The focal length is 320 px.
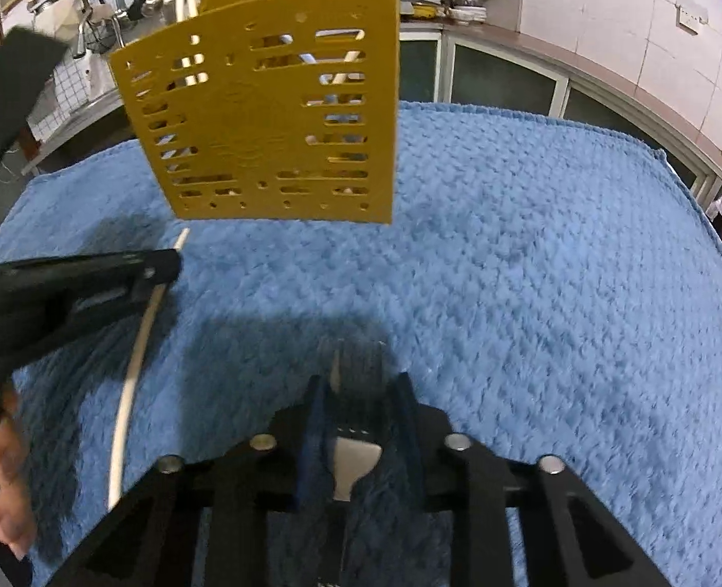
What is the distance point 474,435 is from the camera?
0.111 m

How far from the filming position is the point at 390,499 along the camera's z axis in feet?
0.323

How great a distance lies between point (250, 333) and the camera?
14.0cm

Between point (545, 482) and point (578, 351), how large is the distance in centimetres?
9.7

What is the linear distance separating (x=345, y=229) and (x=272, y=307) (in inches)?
2.42

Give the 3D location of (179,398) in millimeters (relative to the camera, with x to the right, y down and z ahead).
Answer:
(-83, 47, 122)

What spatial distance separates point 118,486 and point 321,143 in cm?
19.2

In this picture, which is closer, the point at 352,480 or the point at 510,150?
the point at 352,480

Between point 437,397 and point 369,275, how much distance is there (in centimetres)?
6.8

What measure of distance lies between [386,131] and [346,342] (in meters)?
0.098

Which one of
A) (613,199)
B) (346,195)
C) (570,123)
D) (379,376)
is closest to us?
(379,376)

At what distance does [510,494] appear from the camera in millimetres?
61

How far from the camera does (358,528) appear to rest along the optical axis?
0.302 ft

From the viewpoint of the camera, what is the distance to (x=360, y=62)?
0.350 feet

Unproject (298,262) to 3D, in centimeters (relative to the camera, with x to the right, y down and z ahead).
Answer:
(-3.3, -1.6, 16.4)

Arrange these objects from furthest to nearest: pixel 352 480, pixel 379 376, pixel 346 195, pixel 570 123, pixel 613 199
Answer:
1. pixel 570 123
2. pixel 613 199
3. pixel 346 195
4. pixel 379 376
5. pixel 352 480

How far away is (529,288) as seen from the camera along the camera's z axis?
0.492 feet

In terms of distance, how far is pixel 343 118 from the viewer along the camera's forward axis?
0.135 meters

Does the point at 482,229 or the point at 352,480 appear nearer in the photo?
the point at 352,480

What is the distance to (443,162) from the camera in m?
0.219

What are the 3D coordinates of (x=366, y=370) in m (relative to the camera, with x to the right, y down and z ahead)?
(0.002, 0.031, 0.124)

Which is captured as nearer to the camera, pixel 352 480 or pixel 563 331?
pixel 352 480

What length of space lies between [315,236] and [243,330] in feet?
0.218
